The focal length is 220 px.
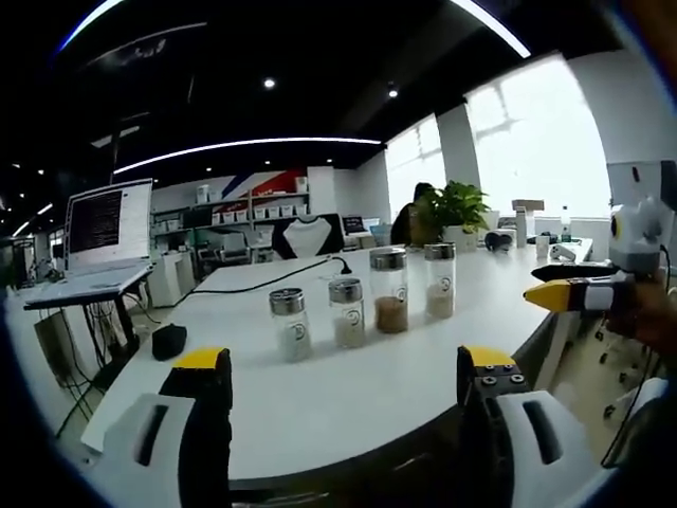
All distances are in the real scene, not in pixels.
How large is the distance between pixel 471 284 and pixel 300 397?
0.484m

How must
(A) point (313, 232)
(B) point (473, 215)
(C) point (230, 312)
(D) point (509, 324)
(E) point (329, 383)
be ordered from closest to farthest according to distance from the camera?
(E) point (329, 383), (D) point (509, 324), (C) point (230, 312), (B) point (473, 215), (A) point (313, 232)

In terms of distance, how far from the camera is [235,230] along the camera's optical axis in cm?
473.0

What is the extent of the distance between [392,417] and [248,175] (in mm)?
5671

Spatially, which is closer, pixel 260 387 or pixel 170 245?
pixel 260 387

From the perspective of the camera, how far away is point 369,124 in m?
3.747

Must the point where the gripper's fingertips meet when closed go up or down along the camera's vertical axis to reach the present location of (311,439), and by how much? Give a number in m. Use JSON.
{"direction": "down", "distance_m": 0.102}

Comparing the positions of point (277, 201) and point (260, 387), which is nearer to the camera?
point (260, 387)

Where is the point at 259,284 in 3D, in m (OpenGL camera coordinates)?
(-0.288, -0.104, -0.696)

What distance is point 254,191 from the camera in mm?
4955

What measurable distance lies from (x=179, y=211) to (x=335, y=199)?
3.970 m

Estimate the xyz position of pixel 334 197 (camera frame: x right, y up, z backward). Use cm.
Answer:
(-29.4, 139.5, -550.6)

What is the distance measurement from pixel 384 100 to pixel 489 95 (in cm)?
163.8

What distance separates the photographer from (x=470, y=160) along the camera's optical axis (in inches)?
96.31

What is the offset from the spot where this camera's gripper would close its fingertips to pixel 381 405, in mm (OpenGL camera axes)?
(35, -93, -47)

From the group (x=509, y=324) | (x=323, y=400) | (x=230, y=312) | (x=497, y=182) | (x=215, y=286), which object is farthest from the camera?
(x=497, y=182)

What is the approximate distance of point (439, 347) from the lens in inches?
10.14

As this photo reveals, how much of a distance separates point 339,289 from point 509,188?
2.728 meters

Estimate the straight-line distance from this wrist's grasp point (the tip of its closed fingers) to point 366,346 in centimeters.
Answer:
18.5

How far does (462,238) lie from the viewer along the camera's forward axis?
3.294 ft

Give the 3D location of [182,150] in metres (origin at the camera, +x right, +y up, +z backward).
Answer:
(-2.976, 1.848, -2.914)

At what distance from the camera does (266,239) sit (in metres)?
4.861

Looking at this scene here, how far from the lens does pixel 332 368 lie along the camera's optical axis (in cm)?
24.1

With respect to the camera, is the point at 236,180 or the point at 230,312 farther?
the point at 236,180

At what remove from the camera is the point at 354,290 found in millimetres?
286

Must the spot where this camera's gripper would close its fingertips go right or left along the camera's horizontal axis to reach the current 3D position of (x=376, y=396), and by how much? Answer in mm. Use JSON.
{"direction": "right", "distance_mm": 32}

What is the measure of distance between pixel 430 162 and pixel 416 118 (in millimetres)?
852
